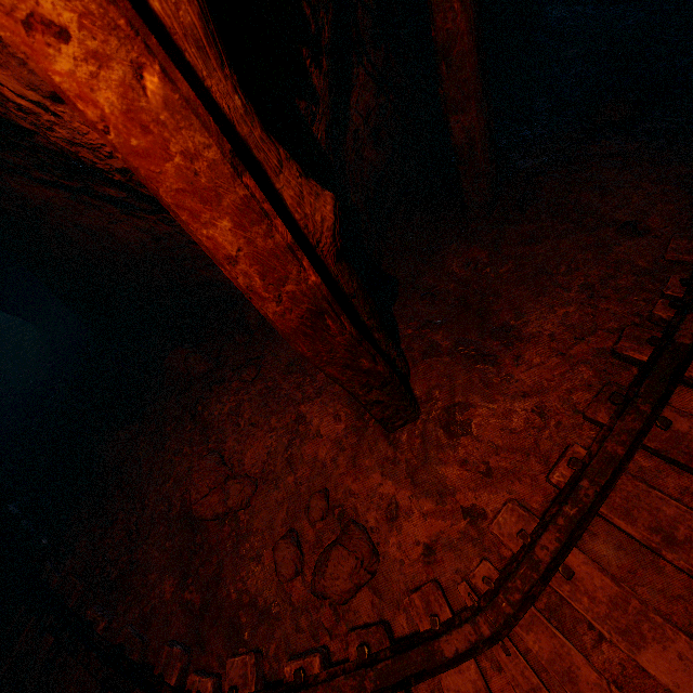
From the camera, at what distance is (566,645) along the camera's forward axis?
1.42 meters

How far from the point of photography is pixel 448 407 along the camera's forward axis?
212 cm

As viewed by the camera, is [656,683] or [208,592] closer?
[656,683]

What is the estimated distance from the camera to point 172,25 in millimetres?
775

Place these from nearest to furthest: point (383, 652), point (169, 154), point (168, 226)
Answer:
point (169, 154)
point (383, 652)
point (168, 226)

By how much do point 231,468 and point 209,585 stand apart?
0.71m

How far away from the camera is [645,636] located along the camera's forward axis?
134 cm

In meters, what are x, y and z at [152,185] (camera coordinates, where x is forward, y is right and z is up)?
(0.82, -0.46, 0.38)

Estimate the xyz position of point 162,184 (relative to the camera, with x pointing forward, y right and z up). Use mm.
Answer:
(819, -434, 383)

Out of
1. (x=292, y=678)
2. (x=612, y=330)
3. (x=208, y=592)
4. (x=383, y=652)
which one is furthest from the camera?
(x=208, y=592)

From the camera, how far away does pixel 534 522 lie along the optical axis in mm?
1663

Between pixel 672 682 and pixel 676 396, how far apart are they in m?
1.23

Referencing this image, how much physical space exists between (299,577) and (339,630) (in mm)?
354

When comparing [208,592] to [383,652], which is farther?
[208,592]

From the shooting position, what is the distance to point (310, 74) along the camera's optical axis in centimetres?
188

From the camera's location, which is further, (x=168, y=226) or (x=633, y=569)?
(x=168, y=226)

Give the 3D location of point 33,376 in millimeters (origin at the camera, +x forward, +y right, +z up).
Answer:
(4773, -4318, -410)

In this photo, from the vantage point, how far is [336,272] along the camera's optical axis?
1.44 m

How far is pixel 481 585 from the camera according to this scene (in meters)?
1.62

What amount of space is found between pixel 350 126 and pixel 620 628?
334 centimetres

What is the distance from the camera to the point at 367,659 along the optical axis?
5.40 ft

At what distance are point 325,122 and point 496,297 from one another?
164 cm

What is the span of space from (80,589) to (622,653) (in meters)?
3.36
